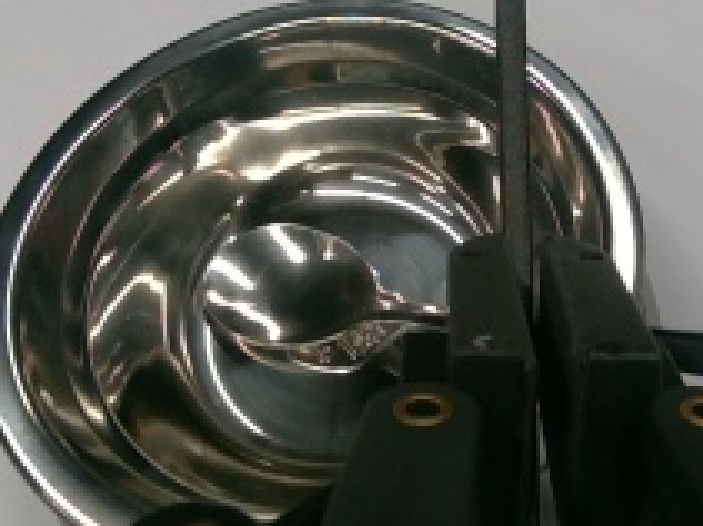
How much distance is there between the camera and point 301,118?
0.651 feet

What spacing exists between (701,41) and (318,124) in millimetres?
136

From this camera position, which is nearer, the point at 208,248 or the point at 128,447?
the point at 128,447

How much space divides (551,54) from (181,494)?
0.588 feet

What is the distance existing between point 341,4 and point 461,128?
44 millimetres

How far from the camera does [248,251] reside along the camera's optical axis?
0.657 feet

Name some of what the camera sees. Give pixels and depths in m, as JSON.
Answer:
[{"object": "metal spoon", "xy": [298, 294], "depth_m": 0.195}, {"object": "bowl", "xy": [14, 341], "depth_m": 0.155}]

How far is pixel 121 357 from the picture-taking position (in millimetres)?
177

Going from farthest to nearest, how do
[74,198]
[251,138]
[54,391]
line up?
[251,138]
[74,198]
[54,391]

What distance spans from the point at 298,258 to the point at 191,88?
0.051 metres

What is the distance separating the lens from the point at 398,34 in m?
0.184

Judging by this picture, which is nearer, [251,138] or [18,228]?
[18,228]

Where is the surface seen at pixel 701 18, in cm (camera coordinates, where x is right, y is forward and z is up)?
(12.1, 23.4, 8.5)

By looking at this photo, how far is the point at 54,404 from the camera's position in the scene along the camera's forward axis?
0.496 ft

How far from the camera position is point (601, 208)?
14.9cm

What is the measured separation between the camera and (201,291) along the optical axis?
0.646ft

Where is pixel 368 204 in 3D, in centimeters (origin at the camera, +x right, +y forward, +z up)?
(0.5, 20.0, 1.6)

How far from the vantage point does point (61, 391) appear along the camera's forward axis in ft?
0.511
